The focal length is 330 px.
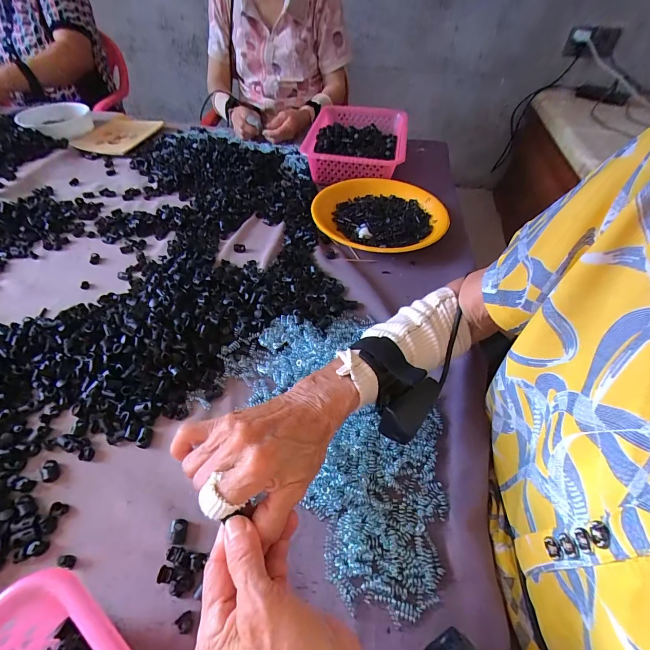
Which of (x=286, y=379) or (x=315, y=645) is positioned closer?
(x=315, y=645)

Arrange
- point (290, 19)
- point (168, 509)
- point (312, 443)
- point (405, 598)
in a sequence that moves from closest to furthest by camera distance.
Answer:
1. point (312, 443)
2. point (405, 598)
3. point (168, 509)
4. point (290, 19)

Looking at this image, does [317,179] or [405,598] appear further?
[317,179]

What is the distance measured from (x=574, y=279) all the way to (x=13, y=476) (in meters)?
0.52

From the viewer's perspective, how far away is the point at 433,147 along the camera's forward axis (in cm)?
90.1

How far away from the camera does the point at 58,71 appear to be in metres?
1.06

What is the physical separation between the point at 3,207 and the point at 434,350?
789 millimetres

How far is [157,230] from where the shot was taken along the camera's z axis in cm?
61.4

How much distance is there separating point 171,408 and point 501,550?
1.160ft

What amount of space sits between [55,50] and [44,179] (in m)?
0.63

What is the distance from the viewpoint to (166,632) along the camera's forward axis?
10.53 inches

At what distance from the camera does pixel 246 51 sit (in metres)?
0.94

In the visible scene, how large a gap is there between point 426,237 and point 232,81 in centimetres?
87.8

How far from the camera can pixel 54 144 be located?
80.9cm

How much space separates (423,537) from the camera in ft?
1.02

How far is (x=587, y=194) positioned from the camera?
221 millimetres

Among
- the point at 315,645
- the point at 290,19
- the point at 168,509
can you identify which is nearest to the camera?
the point at 315,645

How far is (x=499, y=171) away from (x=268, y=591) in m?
1.83

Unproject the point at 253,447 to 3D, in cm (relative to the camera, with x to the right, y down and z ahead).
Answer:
(-4.6, 8.0, 21.8)

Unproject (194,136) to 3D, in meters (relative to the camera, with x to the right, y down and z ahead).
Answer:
(-0.330, -0.477, 0.846)

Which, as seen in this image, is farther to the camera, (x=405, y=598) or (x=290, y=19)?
(x=290, y=19)

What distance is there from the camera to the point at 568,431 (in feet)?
0.75

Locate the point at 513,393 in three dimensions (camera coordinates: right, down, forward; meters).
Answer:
(0.166, 0.060, 0.294)
